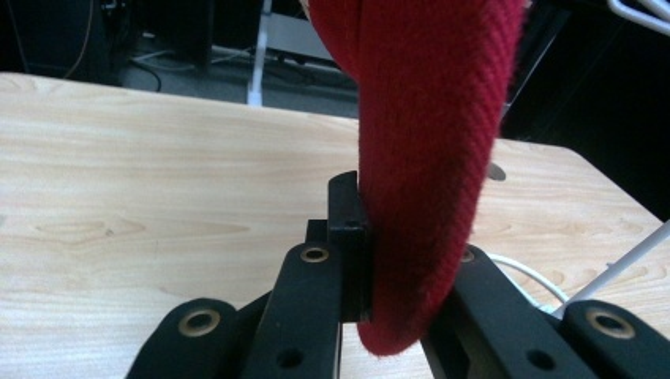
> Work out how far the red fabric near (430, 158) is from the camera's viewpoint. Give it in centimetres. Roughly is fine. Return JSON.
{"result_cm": 6}
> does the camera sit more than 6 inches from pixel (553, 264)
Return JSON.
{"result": true}
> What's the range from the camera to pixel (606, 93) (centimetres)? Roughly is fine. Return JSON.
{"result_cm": 118}
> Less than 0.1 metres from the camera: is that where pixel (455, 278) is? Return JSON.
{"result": true}
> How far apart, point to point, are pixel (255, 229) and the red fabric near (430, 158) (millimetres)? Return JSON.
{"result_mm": 222}
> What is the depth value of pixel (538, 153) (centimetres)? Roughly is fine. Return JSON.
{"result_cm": 54}
